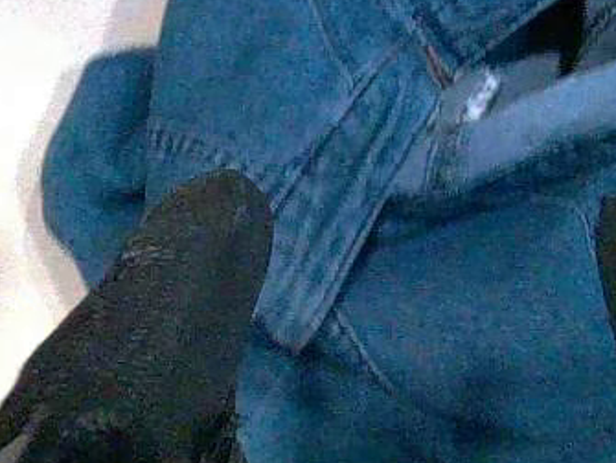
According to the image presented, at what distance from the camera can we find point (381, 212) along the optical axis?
286mm

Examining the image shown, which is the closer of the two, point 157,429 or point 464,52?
point 157,429

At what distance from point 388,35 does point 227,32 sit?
0.074m

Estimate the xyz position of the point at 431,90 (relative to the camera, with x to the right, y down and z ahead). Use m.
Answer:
(0.055, -0.062, 0.326)

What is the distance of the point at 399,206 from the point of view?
283 mm

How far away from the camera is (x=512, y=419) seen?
271 mm

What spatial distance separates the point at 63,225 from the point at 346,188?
115 millimetres

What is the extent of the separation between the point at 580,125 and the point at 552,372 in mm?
93

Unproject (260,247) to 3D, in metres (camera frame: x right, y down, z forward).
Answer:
(-0.006, 0.002, 0.097)

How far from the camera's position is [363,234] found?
0.861 feet

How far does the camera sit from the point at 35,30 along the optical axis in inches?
13.50

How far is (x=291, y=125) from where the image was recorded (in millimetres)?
266

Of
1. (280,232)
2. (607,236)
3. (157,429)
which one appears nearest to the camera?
(157,429)

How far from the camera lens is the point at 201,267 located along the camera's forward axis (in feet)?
0.251

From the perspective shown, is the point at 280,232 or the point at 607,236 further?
the point at 280,232

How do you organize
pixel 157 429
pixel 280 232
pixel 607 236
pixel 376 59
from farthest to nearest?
pixel 376 59
pixel 280 232
pixel 607 236
pixel 157 429

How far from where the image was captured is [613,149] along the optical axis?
31.5 cm

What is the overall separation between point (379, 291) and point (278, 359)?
4.4 cm

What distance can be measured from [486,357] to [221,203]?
0.650 ft

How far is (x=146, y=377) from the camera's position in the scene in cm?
6.5

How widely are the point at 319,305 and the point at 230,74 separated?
0.303 ft

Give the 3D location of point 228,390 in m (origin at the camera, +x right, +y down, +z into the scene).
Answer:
(-0.009, 0.018, 0.088)

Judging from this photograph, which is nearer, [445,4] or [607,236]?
[607,236]
